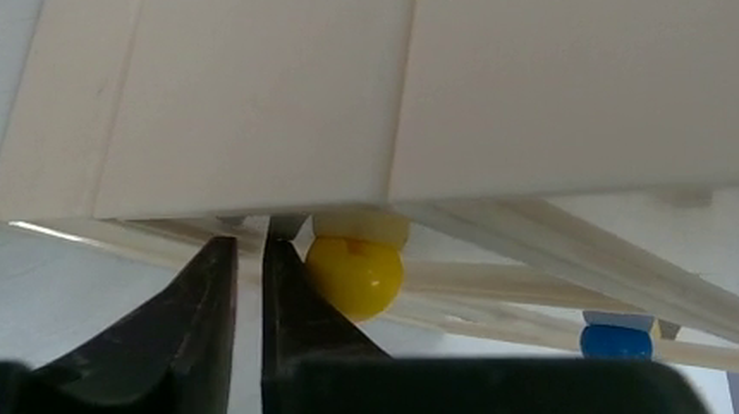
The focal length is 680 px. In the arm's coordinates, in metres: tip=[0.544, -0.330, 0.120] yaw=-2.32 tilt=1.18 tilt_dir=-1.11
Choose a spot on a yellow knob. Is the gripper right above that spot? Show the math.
Yellow knob: pixel (353, 273)
Spot straight below the gripper: (250, 255)
Gap right in the picture ≈ 0.001 m
Gap up in the picture ≈ -0.005 m
Picture right, in the arm's axes = (cos(yaw), sin(yaw)) = (cos(-2.32), sin(-2.32)) = (-0.681, -0.732)
Picture up, in the arm's axes = (-sin(yaw), cos(yaw)) = (0.732, -0.681)
Move = gap right · picture right + gap up · picture up = 0.001 · (-0.681, -0.732) + (-0.005) · (0.732, -0.681) = (-0.004, 0.003) m
Goal = tip + move = (0.544, -0.330) + (-0.004, 0.003) = (0.540, -0.327) m
Length of the move = √((-0.004)² + 0.003²) = 0.005 m
Lined up (within 0.02 m)? 0.005 < 0.02, so yes
